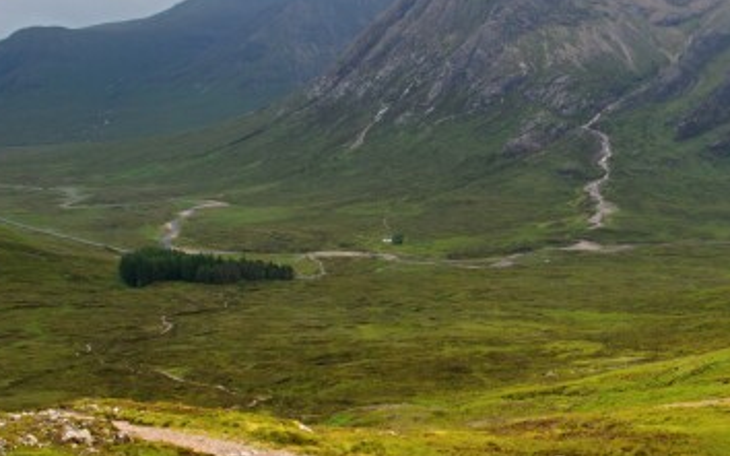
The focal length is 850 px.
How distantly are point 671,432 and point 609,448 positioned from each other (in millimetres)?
6814

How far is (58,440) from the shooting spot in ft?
154

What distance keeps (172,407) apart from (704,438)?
36.6 meters

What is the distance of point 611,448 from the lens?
48.4 m

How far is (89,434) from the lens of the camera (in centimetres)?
4837

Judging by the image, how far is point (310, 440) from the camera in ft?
174

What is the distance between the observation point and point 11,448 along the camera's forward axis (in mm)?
44777

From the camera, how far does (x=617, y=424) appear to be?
5932 cm

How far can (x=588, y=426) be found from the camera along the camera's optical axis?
6078cm

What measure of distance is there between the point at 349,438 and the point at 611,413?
81.1 ft

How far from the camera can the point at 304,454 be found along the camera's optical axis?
162 feet

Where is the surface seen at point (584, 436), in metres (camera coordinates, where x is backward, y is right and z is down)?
(-56.20, 15.07, 14.33)

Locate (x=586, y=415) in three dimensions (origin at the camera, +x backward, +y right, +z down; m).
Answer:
(-69.33, 18.75, 15.91)

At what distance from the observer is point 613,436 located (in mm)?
53733

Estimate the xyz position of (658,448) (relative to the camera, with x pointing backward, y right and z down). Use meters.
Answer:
(-47.69, 17.30, 13.02)

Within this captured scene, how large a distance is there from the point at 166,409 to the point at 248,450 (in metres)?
13.9
